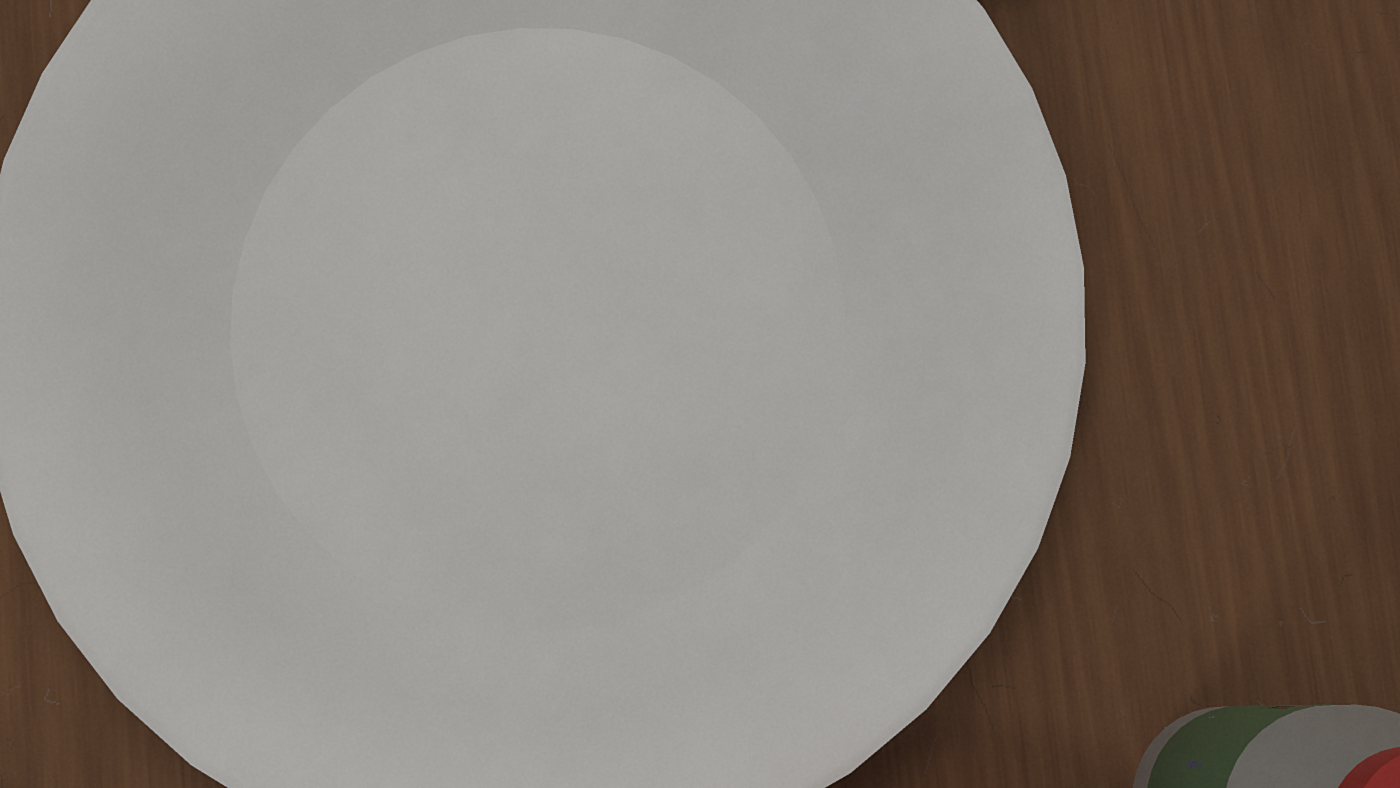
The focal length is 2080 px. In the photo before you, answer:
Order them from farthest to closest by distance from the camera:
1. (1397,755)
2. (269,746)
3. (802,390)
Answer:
(802,390) → (269,746) → (1397,755)

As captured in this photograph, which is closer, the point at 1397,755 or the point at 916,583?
the point at 1397,755

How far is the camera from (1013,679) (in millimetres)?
487

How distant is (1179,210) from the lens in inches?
19.87

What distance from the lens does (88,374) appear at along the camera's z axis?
1.574ft

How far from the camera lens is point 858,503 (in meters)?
0.484

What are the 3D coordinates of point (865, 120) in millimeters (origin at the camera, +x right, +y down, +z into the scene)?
(40, -65, 497)

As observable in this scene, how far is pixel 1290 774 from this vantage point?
0.381 m

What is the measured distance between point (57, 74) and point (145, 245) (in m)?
0.044

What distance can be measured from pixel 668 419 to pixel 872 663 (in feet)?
0.247

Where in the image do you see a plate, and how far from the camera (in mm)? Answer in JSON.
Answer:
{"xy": [533, 378], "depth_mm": 492}

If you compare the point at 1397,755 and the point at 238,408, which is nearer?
the point at 1397,755

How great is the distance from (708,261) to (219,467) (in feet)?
0.410

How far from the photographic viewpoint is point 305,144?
0.500 metres

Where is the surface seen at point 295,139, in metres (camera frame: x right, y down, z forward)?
(-0.097, -0.061, 0.500)

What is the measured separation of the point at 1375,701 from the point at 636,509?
17.9cm

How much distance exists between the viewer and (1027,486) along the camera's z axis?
0.472 metres

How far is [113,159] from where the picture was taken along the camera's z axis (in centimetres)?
48.7
